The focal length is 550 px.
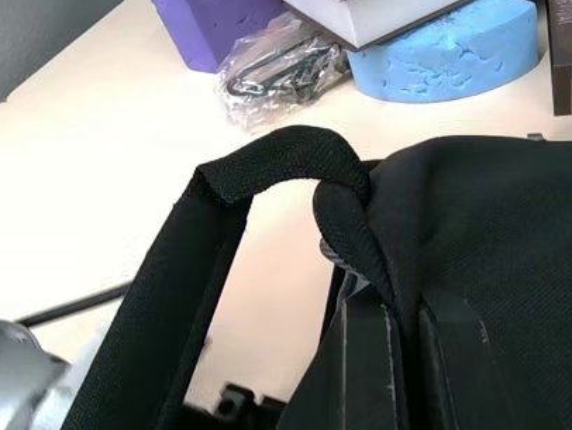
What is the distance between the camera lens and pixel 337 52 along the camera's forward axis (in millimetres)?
436

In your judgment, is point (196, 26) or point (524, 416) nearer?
point (524, 416)

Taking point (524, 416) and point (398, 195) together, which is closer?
point (524, 416)

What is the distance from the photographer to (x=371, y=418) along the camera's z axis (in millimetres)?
60

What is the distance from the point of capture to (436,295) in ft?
0.27

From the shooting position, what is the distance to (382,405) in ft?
0.20

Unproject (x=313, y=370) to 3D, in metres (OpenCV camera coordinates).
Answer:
(0.004, 0.020, 0.070)

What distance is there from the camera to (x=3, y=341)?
0.738 ft

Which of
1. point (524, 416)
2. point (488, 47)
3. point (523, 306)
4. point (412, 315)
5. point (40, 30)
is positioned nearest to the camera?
point (524, 416)

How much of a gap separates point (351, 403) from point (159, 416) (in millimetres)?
53

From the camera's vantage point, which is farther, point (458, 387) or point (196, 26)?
point (196, 26)

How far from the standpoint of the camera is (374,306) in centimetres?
7.9

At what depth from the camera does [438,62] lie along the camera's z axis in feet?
1.24

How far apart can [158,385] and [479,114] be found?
31.7cm

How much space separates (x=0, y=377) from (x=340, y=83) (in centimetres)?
32.1

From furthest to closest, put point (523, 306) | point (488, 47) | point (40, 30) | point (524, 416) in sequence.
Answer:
point (40, 30) > point (488, 47) > point (523, 306) > point (524, 416)

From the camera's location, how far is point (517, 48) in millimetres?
373

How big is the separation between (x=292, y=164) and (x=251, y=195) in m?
0.01

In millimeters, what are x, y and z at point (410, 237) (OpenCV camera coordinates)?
(22, 4, 96)

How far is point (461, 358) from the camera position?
6.6cm

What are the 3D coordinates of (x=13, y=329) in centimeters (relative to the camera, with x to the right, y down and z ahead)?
(-10.9, 4.6, 23.4)

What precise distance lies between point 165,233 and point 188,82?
0.42 m

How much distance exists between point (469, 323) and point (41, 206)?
44.9 centimetres
